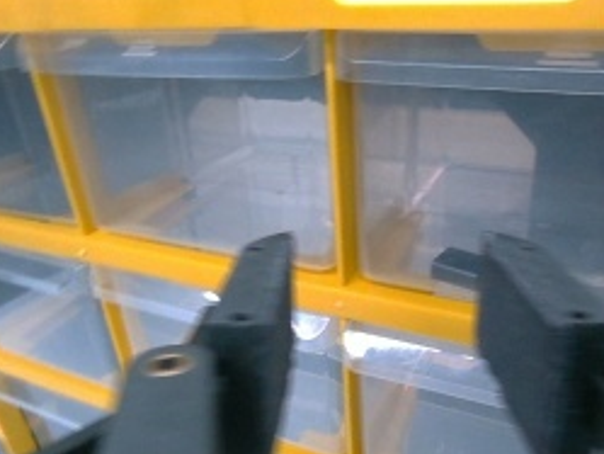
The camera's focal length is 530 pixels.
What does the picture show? A dark gripper is in front of a yellow rack holding rows of clear plastic bins.
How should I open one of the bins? Grip its front lip and pull gently.
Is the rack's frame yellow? Yes, the frame is yellow.
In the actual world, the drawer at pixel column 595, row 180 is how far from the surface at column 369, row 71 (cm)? approx 6.5 cm
